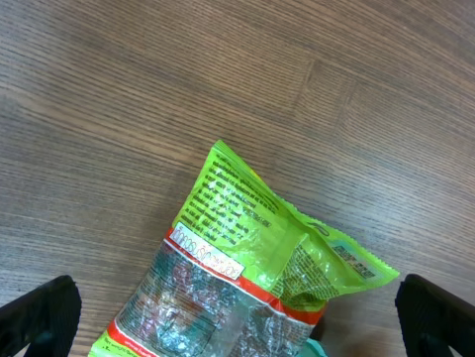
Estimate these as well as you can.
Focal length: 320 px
The scene depth at the green packet seen at (253, 264) is 190 mm.
